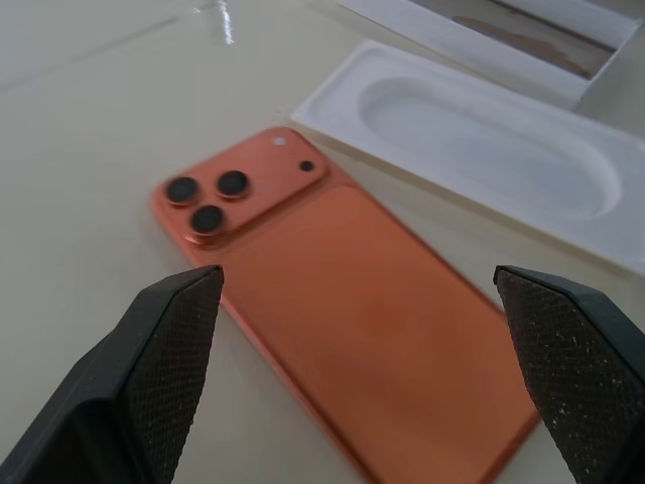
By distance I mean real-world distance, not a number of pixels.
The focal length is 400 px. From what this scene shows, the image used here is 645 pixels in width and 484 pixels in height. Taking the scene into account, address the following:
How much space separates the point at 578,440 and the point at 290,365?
78mm

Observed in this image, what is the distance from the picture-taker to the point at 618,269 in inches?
6.49

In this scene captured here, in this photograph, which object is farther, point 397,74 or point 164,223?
point 397,74

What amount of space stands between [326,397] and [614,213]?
15.8cm

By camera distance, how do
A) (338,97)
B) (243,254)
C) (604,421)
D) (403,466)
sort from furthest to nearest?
(338,97)
(243,254)
(403,466)
(604,421)

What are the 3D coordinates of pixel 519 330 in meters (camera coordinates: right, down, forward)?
(0.046, 0.020, 0.092)

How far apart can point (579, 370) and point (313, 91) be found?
196mm

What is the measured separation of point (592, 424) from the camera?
66 mm

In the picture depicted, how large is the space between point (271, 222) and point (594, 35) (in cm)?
26.6

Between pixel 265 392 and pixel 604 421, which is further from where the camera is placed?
pixel 265 392

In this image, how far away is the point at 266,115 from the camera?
21.1cm

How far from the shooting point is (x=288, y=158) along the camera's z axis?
0.177 metres

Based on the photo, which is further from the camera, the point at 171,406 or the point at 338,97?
the point at 338,97

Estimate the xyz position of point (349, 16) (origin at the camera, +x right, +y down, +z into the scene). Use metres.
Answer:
(0.018, -0.159, 0.273)

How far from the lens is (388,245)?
15.6cm

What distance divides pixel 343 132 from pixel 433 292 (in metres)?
0.099

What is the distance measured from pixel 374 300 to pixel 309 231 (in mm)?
38

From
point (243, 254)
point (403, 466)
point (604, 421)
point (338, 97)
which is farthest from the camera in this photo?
point (338, 97)

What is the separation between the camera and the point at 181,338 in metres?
0.075

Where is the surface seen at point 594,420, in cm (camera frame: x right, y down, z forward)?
(4.5, 2.9, 6.5)

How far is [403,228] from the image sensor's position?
16.0 cm

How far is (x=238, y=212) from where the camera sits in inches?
6.26

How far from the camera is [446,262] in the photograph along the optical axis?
0.496 feet
